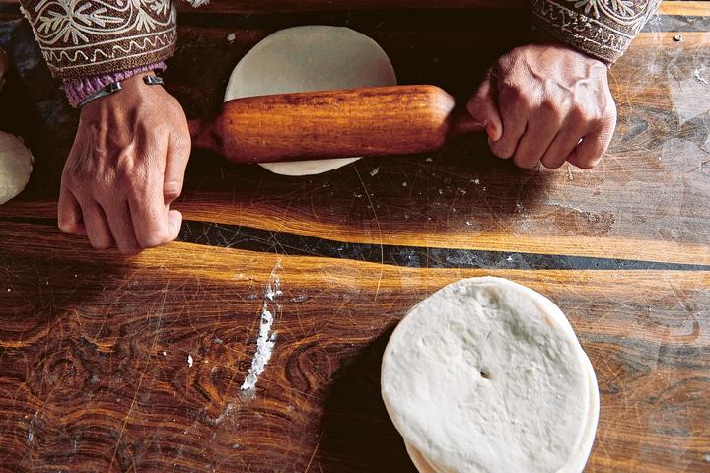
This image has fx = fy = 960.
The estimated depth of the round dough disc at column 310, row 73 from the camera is 37 inches.
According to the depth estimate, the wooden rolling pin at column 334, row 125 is 33 inches from the camera.
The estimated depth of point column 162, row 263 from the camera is 35 inches.
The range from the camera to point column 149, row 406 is 33 inches.
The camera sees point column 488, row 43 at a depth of 37 inches.
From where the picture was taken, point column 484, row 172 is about 35 inches away.
